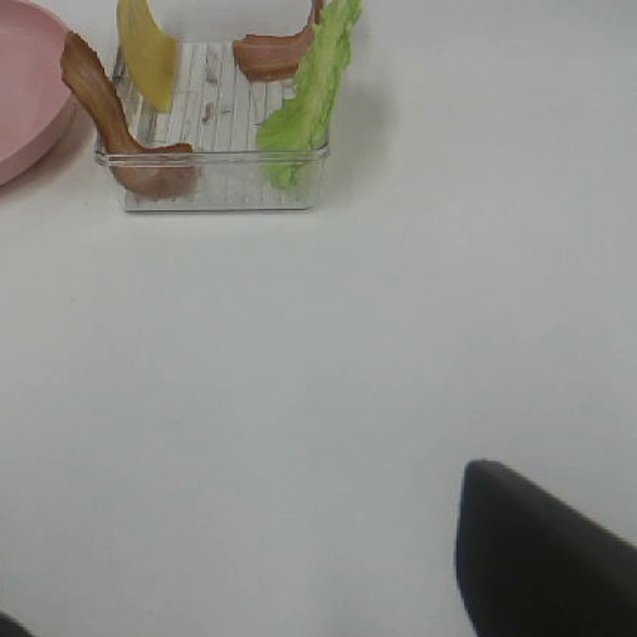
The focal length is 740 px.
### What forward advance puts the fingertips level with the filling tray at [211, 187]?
About 32 cm

